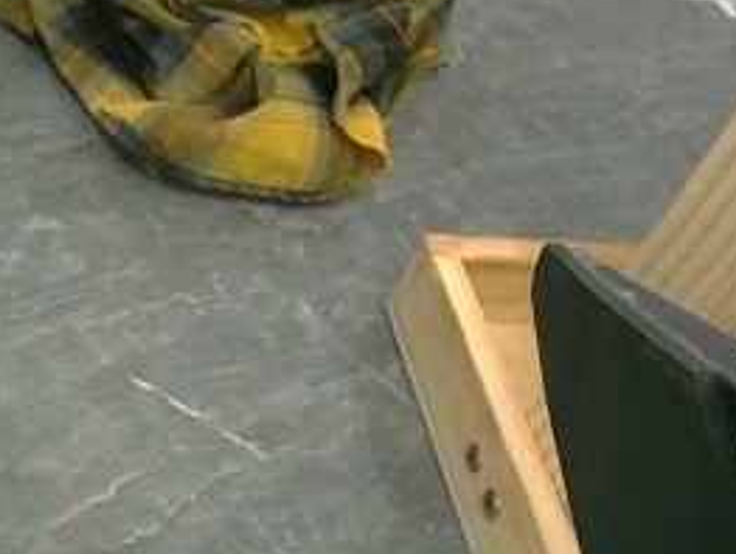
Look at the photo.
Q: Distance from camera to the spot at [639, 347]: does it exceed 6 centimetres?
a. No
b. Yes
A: b
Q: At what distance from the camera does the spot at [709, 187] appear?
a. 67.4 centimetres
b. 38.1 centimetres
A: b
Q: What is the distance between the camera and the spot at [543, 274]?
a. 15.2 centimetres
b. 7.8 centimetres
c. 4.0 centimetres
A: a
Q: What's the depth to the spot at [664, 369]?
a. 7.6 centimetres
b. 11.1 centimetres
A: b
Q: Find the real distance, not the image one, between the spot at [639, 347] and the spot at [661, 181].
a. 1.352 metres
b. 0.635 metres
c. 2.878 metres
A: b
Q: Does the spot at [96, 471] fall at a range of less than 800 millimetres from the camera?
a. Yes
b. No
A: a
